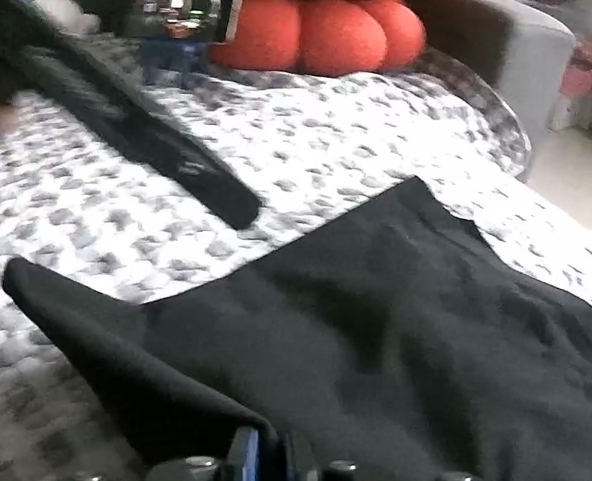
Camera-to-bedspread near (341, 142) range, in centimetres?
About 46.3 centimeters.
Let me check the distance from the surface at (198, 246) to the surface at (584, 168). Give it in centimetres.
About 163.6 centimeters.
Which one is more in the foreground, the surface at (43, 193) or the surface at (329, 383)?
The surface at (329, 383).
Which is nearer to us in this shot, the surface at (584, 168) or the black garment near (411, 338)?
The black garment near (411, 338).
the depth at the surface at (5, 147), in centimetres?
About 45.3 centimeters.
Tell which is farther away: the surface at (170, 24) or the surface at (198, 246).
The surface at (170, 24).
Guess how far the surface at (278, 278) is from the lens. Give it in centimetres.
About 30.5 centimeters.
